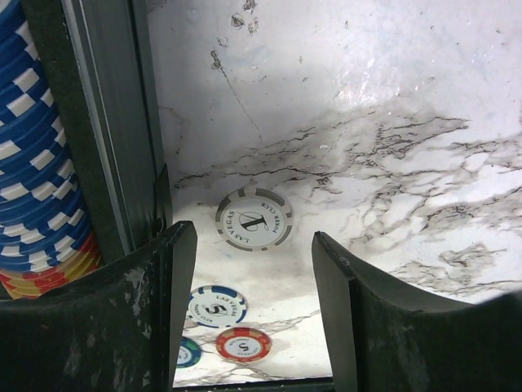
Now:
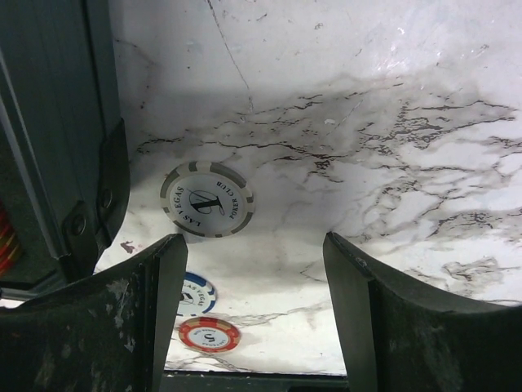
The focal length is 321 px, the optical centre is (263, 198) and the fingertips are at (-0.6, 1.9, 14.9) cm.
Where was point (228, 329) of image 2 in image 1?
[260, 336]
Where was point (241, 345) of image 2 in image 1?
[272, 352]
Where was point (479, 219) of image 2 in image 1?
[460, 210]
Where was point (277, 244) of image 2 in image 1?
[294, 252]
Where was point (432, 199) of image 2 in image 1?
[417, 198]
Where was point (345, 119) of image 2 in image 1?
[335, 143]
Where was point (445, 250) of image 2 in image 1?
[438, 241]
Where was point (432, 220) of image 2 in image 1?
[421, 216]
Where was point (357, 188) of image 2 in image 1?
[354, 196]
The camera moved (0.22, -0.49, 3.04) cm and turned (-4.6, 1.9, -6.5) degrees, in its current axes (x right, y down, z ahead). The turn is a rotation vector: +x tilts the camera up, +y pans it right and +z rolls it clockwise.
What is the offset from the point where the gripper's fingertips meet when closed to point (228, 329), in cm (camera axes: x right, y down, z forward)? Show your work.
In image 1: (260, 336)
Lens distortion: small
Corrected for the turn = (260, 336) rotated by (4.6, -1.9, 6.5) degrees = (236, 305)
Parallax in y = 305 - 329 = -24 px
Pixels from centre = 305 - 198 = 107 px
Depth = (focal length * move down - pixels from centre * move ahead) / parallax = (321 * (-0.49) - 107 * 3.04) / (-24) = (-157.29 - 325.28) / (-24) = -482.57 / (-24) = 20.1 cm
Right of the camera = (x - centre x) * depth / focal length = (228 - 263) * 20.1 / 321 = -2.2 cm
Down from the camera = (y - centre y) * depth / focal length = (329 - 198) * 20.1 / 321 = 8.2 cm
From the fingertips = (right, down, depth) - fingertips = (-2.2, 8.2, 20.1) - (-0.6, 1.9, 14.9) = (-1.6, 6.3, 5.2) cm
Between the fingers? no
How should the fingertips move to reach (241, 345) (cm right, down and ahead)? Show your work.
In image 1: (272, 352)
Lens distortion: small
Corrected for the turn = (272, 352) rotated by (4.6, -1.9, 6.5) degrees = (246, 321)
Parallax in y = 321 - 345 = -24 px
Pixels from centre = 321 - 198 = 123 px
Depth = (focal length * move down - pixels from centre * move ahead) / parallax = (321 * (-0.49) - 123 * 3.04) / (-24) = (-157.29 - 373.92) / (-24) = -531.21 / (-24) = 22.1 cm
Right of the camera = (x - centre x) * depth / focal length = (241 - 263) * 22.1 / 321 = -1.5 cm
Down from the camera = (y - centre y) * depth / focal length = (345 - 198) * 22.1 / 321 = 10.1 cm
From the fingertips = (right, down, depth) - fingertips = (-1.5, 10.1, 22.1) - (-0.6, 1.9, 14.9) = (-0.9, 8.2, 7.2) cm
Between the fingers? no
